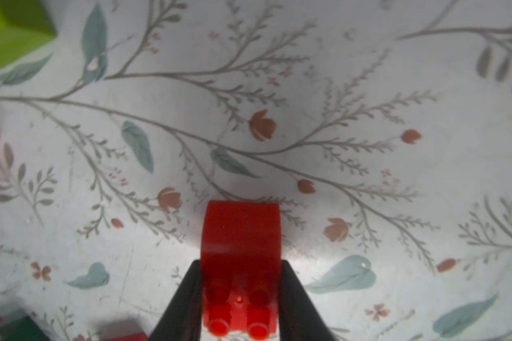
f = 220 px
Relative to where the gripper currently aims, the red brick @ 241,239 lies 0.1 centimetres to the right and 2.1 centimetres up.
